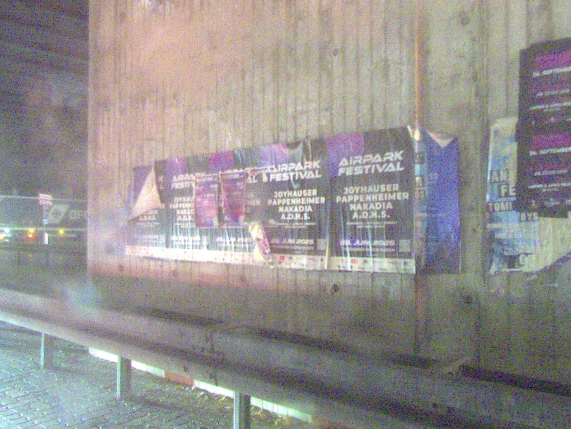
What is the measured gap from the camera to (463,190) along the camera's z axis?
266 cm

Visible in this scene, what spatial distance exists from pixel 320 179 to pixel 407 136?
65 centimetres

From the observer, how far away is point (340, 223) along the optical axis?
3046 mm

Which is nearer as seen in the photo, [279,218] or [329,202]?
[329,202]

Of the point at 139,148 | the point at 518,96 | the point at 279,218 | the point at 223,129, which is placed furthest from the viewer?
the point at 139,148

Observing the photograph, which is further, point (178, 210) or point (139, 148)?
point (139, 148)

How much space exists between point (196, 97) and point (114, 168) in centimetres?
133

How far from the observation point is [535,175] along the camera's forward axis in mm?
2359

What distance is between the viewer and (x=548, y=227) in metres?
2.34

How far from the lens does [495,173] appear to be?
2.53 m

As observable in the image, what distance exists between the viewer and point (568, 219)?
2.27m

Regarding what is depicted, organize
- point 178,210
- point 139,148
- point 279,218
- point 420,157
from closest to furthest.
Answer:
1. point 420,157
2. point 279,218
3. point 178,210
4. point 139,148

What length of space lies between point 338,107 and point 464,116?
807 millimetres

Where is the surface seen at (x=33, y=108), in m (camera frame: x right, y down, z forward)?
(-7.91, -3.24, 15.20)

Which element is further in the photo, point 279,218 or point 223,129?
point 223,129

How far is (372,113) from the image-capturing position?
2969mm

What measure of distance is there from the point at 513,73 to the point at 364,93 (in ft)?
2.83

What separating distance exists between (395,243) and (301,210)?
0.73 metres

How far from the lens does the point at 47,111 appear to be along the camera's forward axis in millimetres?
15377

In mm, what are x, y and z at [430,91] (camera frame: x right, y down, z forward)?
(823, -678, 2751)

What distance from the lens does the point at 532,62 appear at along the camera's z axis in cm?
240

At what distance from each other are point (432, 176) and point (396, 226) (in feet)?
1.12

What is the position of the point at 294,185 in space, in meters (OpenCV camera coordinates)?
(0.06, -0.19, 3.32)
